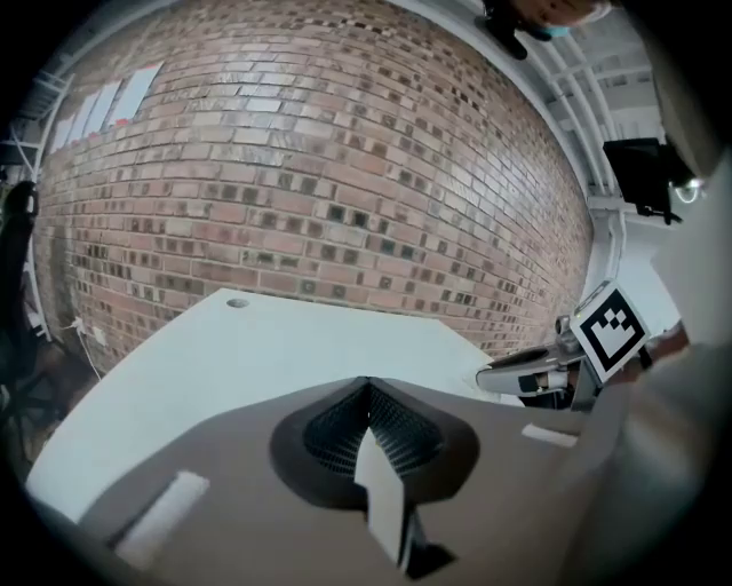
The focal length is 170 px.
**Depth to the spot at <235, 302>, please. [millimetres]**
About 386 mm

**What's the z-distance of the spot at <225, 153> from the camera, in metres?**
About 0.341 m

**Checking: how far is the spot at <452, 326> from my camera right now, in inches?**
About 29.1 in

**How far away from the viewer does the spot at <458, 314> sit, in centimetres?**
About 72.6 cm

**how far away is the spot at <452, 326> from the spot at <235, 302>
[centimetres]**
About 83.5 cm

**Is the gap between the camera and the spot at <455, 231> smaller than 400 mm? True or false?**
False

